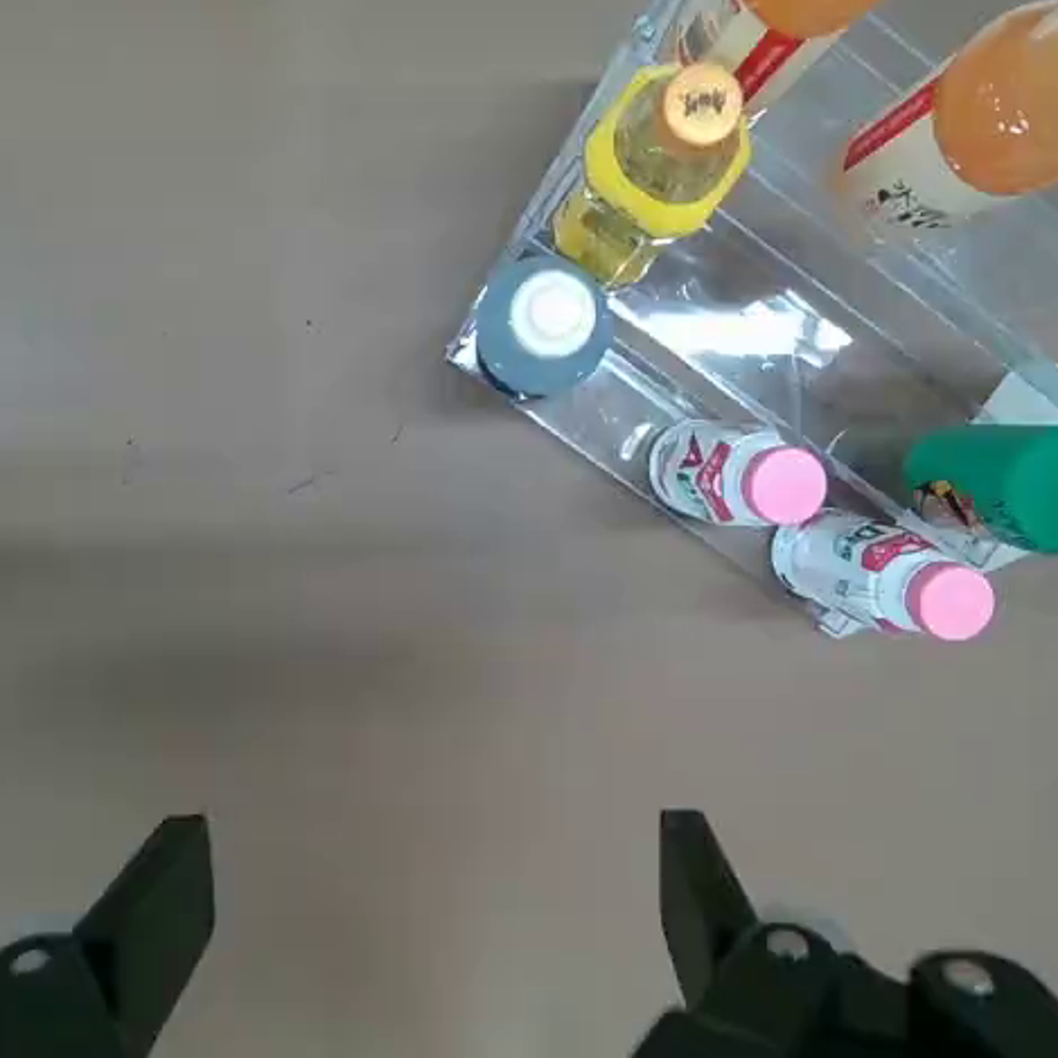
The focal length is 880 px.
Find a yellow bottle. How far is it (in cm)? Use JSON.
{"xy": [664, 156], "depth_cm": 32.9}
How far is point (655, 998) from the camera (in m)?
0.683
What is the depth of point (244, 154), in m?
0.602
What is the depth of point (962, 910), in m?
0.679
